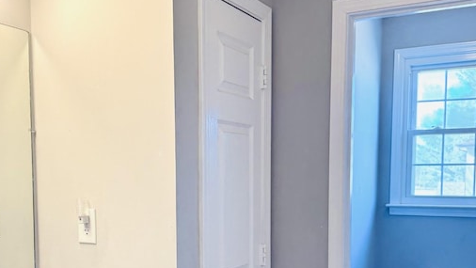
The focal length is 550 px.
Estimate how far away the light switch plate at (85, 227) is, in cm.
191.9
